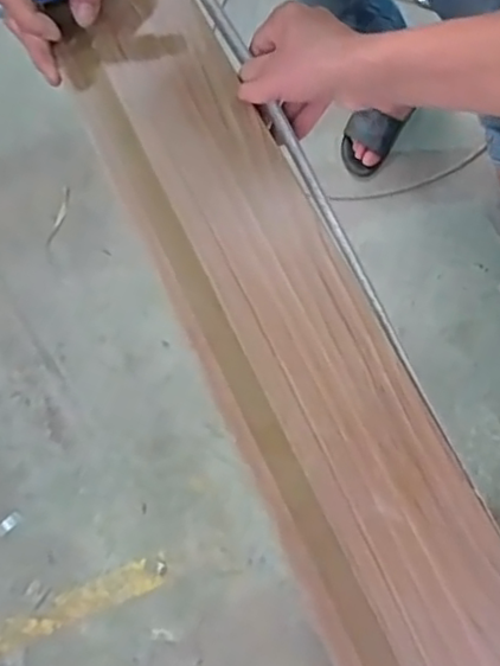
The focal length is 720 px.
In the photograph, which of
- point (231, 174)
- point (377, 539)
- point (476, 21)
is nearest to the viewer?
point (476, 21)

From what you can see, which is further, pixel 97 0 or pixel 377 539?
pixel 97 0

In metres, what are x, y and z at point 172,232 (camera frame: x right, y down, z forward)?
(-0.055, -0.072, 0.518)

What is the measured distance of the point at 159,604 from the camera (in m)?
1.444

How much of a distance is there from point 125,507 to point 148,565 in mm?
116

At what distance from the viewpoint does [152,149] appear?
53.6 centimetres

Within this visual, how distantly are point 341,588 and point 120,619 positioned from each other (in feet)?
3.642

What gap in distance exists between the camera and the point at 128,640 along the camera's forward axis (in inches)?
56.72

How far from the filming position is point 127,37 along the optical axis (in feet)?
1.846

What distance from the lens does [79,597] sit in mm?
1483

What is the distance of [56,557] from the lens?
1.516m

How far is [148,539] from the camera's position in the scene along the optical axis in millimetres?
1475

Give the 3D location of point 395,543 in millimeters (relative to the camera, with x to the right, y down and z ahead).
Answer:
(87, 124, 446)

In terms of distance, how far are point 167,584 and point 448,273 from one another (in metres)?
0.791

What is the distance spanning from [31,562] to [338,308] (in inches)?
48.74

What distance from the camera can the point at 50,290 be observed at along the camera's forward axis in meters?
1.600

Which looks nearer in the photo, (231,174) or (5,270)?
(231,174)

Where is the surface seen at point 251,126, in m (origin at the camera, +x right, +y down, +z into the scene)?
(0.001, -0.151, 0.515)

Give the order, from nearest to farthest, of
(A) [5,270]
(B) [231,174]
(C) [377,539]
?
(C) [377,539]
(B) [231,174]
(A) [5,270]

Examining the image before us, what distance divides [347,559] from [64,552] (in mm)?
1171

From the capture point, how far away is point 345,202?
1.422m

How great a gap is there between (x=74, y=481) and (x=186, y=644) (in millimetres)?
373

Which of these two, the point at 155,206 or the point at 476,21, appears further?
the point at 155,206
